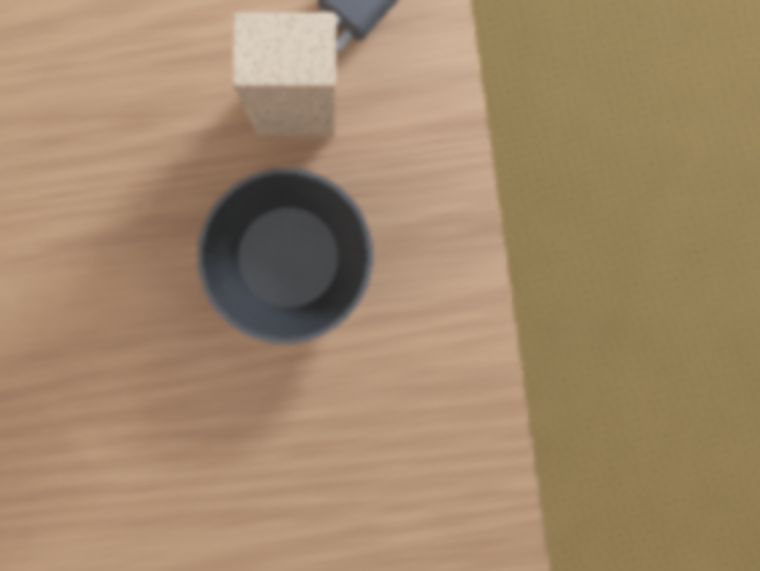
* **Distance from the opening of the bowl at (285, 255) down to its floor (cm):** 5.6
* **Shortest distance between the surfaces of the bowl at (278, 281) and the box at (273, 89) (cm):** 2.9
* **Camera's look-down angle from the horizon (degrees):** 88
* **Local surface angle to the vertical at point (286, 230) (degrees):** 90
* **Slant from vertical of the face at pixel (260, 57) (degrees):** 90
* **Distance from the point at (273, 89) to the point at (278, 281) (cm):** 22.5
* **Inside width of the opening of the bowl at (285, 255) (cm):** 11.0
